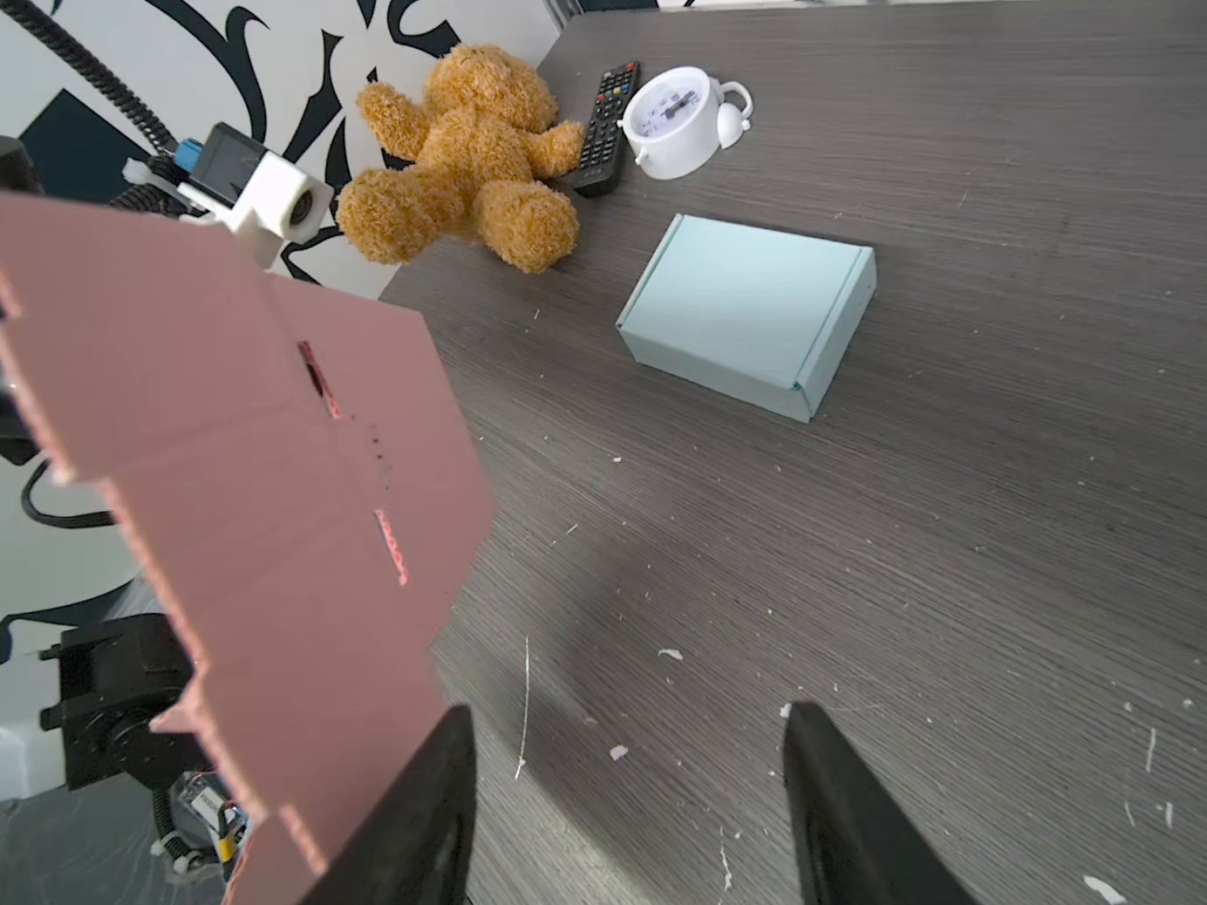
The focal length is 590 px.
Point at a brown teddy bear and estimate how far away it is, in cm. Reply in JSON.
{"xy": [482, 143], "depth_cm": 56.9}
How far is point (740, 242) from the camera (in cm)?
41.8
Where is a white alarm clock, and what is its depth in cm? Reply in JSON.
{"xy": [680, 121], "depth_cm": 52.7}
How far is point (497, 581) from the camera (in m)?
0.439
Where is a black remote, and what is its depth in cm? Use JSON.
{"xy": [604, 150], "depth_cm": 57.4}
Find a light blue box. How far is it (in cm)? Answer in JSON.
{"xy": [744, 310], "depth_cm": 39.2}
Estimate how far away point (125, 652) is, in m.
0.383
